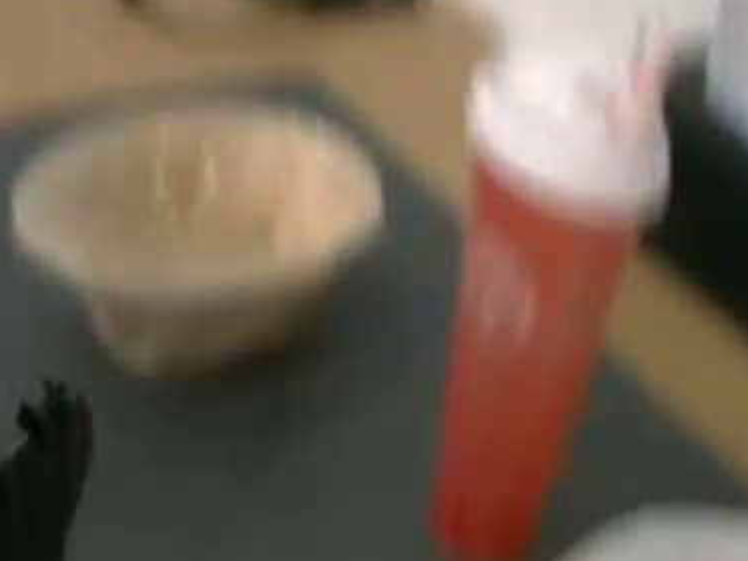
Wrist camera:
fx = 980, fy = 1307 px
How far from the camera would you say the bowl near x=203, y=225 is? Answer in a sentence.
The bowl near x=203, y=225 sits about 62.3 centimeters away.
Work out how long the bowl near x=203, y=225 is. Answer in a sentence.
It's about 20.3 centimeters long.
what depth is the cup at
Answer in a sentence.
I'd say 41.3 centimeters.
